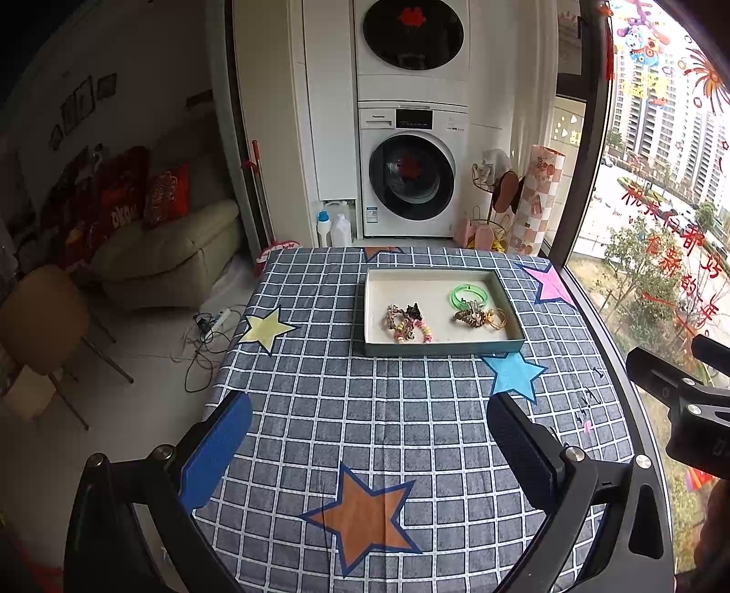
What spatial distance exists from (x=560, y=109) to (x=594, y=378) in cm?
146.2

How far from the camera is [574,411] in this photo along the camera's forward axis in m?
0.37

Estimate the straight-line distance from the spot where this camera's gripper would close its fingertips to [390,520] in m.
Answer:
0.28

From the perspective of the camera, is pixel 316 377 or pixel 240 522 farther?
pixel 316 377

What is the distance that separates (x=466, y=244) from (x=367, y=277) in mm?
1201

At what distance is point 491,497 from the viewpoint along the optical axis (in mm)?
294

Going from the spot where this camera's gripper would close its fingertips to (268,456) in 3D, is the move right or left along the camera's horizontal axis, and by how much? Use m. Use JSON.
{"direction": "left", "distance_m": 0.143}

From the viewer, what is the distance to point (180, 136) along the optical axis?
123.1cm

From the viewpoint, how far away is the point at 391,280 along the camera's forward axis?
61.3cm

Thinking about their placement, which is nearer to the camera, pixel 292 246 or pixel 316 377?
pixel 316 377

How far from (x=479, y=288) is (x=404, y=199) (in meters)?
1.10

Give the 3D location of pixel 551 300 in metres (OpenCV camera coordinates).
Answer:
(0.430, -0.027, 0.560)

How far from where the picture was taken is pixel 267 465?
34.1cm

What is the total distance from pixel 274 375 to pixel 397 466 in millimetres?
251

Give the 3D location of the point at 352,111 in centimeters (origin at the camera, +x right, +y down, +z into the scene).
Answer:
(-8.1, -105.3, 121.4)

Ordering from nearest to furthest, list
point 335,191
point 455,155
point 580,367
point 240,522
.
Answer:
point 240,522, point 580,367, point 455,155, point 335,191

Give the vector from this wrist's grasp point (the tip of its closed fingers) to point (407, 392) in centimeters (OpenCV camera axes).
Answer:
(6.1, 9.1, 29.2)

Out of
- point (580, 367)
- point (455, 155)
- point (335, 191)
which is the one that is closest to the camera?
point (580, 367)

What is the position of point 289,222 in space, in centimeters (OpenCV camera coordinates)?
(-40.2, -45.6, 134.9)

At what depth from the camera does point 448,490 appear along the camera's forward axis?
1.017ft

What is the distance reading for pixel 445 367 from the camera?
454 millimetres

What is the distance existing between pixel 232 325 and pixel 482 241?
141.8 cm

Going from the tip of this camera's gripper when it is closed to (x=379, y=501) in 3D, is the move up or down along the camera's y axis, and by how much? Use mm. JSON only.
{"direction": "down", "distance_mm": 212}

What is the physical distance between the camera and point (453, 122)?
1206mm

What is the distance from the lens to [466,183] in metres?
1.45

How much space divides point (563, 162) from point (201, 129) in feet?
6.33
